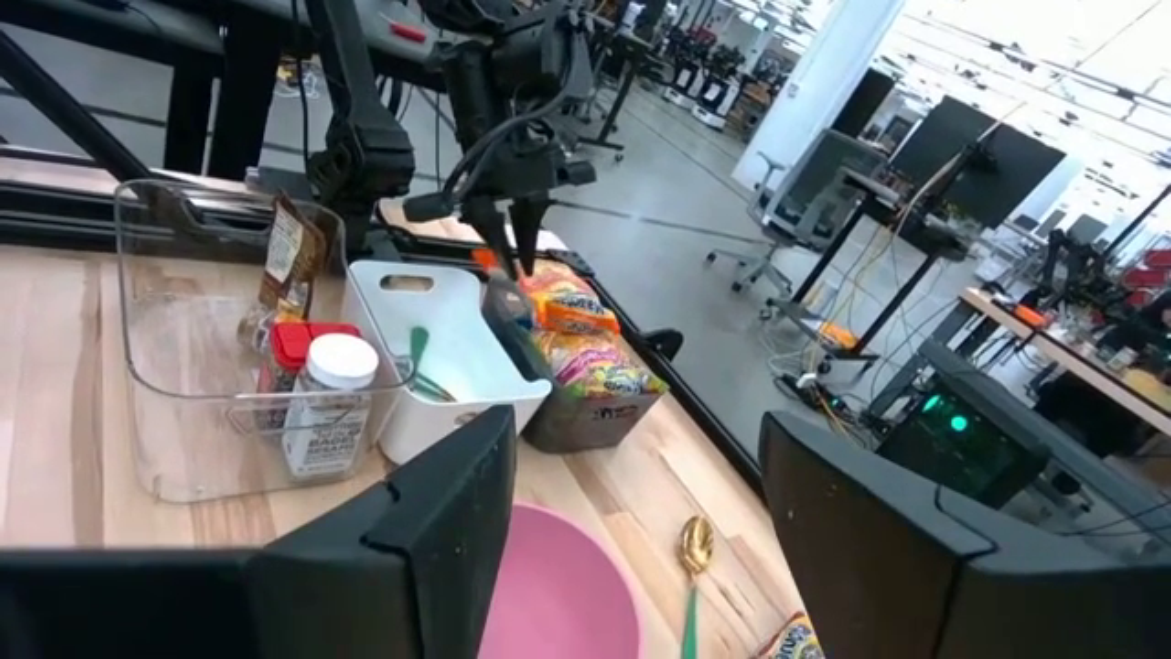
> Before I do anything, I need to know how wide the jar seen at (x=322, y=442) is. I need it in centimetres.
Probably around 5.4 cm.
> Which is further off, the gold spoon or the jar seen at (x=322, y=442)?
The gold spoon is the farther one.
